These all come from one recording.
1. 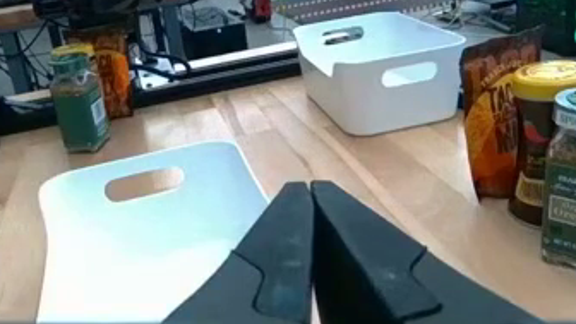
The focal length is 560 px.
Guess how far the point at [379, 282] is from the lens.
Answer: 7.0 cm
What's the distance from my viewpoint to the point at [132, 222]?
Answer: 40.6 cm
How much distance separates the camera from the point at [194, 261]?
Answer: 41.0 cm
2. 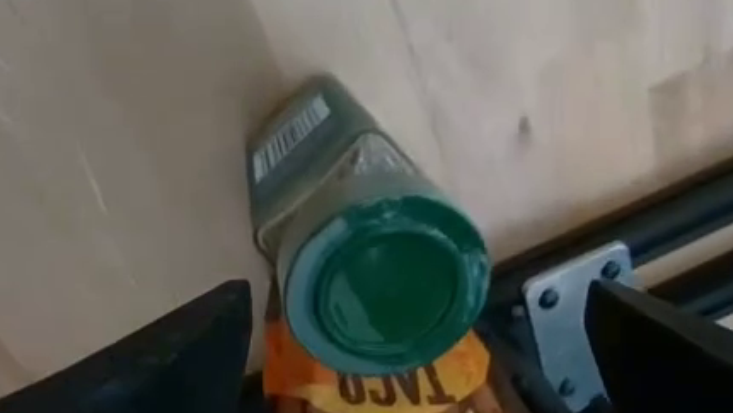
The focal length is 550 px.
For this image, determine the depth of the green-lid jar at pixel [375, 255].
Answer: 11.4 cm
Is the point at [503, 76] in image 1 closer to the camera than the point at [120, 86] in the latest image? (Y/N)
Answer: N
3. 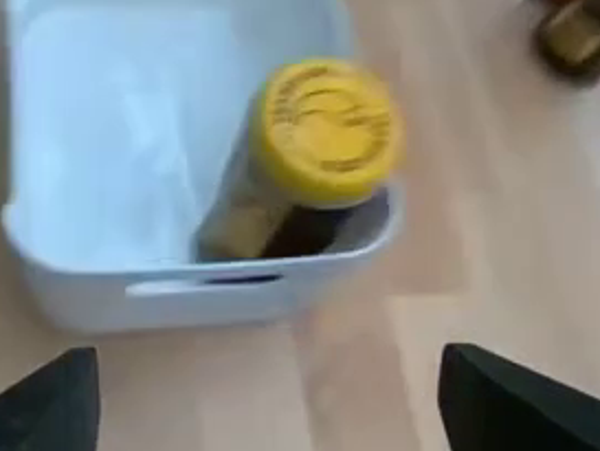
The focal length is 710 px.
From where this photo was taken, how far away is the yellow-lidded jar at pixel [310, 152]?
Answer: 22.6 cm
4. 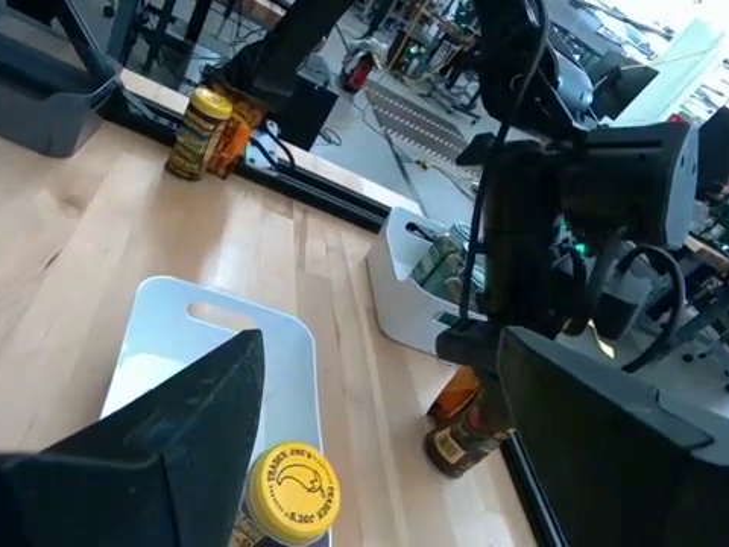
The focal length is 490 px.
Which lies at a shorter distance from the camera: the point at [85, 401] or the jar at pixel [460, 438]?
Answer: The point at [85, 401]
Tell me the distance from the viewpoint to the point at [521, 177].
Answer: 35.9 cm
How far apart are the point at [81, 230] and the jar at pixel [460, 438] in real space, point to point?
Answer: 40.8 cm
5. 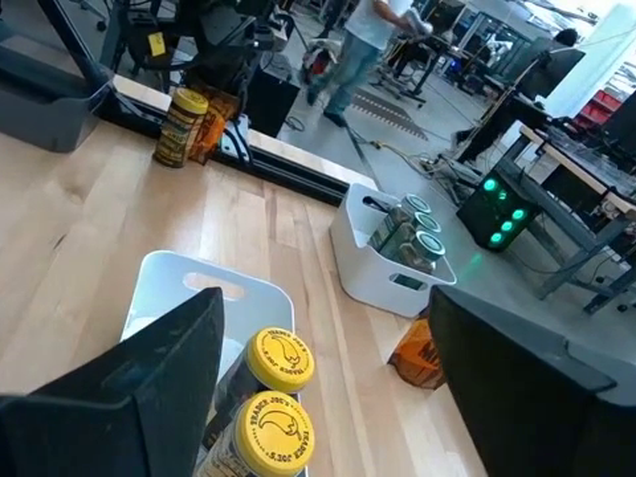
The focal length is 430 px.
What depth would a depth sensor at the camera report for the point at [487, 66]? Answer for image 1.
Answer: 40.5 cm
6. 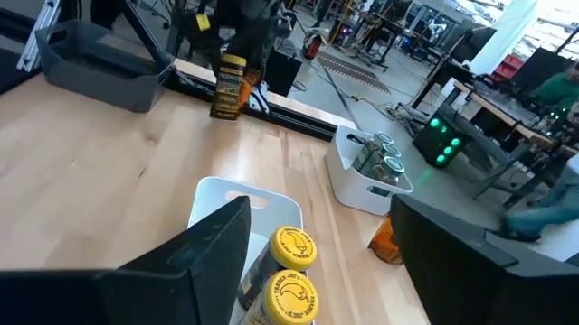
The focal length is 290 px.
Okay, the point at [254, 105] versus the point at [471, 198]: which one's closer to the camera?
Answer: The point at [254, 105]
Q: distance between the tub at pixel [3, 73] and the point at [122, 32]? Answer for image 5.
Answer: 26.1 cm
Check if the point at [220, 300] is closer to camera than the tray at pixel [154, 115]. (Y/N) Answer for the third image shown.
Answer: Y
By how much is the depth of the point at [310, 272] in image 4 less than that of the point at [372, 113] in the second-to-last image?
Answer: 437.8 cm
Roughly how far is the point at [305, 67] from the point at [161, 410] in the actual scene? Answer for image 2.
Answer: 15.5 cm
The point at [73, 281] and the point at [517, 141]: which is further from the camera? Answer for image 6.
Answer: The point at [517, 141]
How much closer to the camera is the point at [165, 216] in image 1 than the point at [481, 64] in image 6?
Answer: 319.5 cm
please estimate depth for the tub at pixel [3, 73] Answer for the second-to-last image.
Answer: 56.5 cm
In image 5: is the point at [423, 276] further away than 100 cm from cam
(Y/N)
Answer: N
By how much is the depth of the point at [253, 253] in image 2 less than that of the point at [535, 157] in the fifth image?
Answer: 345.2 cm
